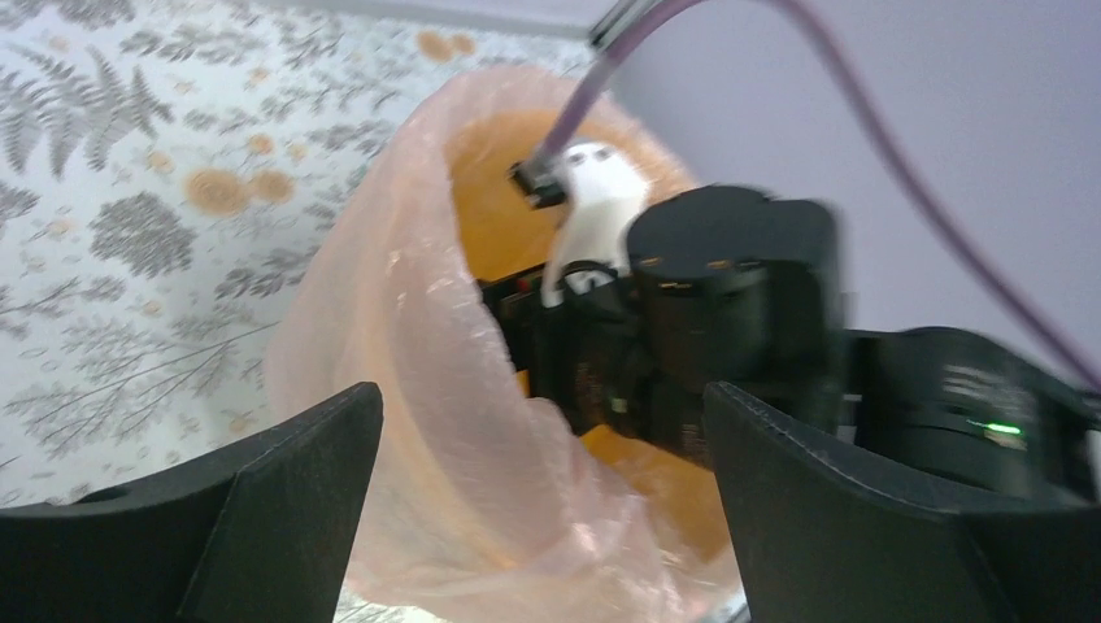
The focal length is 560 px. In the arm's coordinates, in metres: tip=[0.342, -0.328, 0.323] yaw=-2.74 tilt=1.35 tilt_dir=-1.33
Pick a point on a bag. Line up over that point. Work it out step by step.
Bag: at (429, 390)
Going straight down, the gripper lands at: (291, 497)
Gap right in the picture ≈ -0.009 m (measured parallel to the ground, though from here the point appears right of the landing spot)
Gap up in the picture ≈ 0.012 m
Picture right, in the arm's axes = (cos(yaw), sin(yaw)) = (cos(-2.74), sin(-2.74)) = (-0.920, -0.391)
Picture up, in the arm's axes = (-sin(yaw), cos(yaw)) = (0.391, -0.920)
Move = gap right × picture right + gap up × picture up = -0.009 × (-0.920, -0.391) + 0.012 × (0.391, -0.920) = (0.013, -0.008) m
Goal = tip + move = (0.342, -0.328) + (0.013, -0.008) = (0.355, -0.336) m
Distance to move = √(0.013² + (-0.008)²) = 0.015 m
Lined up before the move (within 0.02 m)? 0.015 < 0.02, so yes
